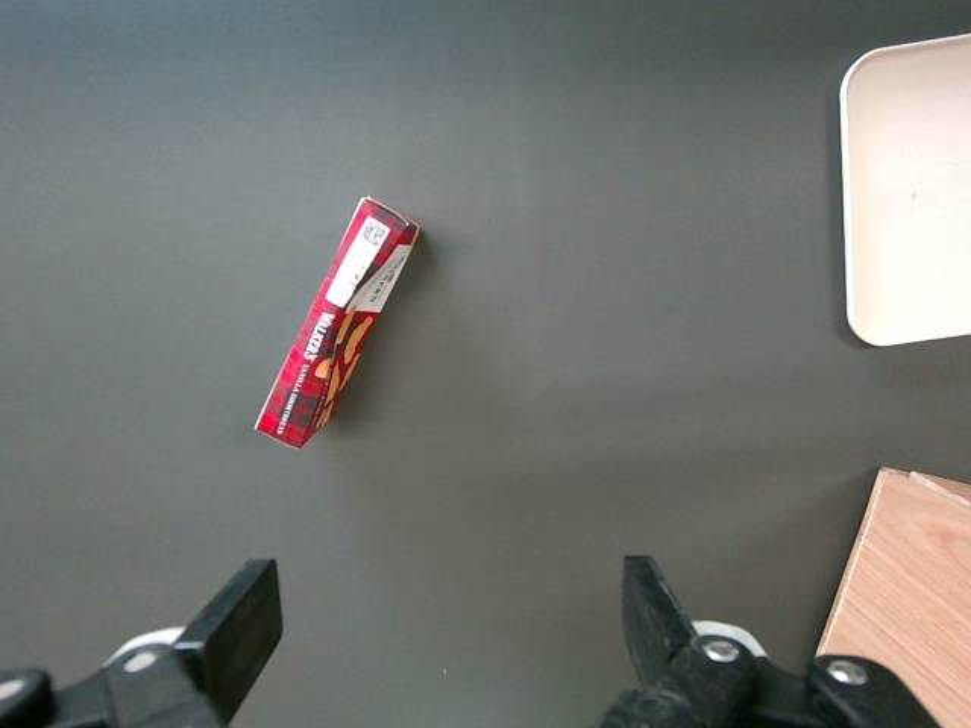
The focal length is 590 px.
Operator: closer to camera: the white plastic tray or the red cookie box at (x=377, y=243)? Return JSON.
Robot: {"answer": "red cookie box"}
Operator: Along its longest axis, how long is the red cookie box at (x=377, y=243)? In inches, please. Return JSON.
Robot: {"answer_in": 8.2}
